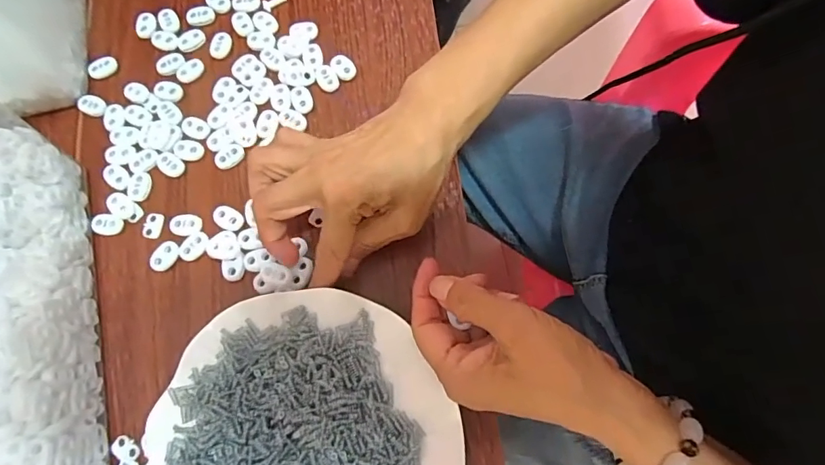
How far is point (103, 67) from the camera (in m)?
0.389
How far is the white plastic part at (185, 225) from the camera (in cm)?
34.8
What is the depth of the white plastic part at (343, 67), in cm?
37.8
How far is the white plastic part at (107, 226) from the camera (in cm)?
35.4
